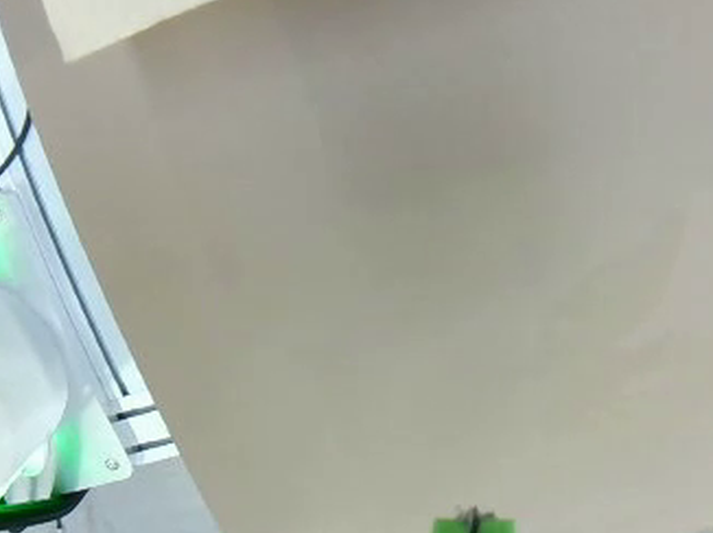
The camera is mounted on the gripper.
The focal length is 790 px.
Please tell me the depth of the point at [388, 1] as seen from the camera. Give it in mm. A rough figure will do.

Its depth is about 335 millimetres.

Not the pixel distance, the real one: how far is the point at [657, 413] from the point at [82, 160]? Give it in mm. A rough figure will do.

They're about 321 millimetres apart.

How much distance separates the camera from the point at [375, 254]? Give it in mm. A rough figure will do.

Its depth is about 371 millimetres.

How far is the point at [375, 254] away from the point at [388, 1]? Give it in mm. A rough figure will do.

Around 118 millimetres, point to point.

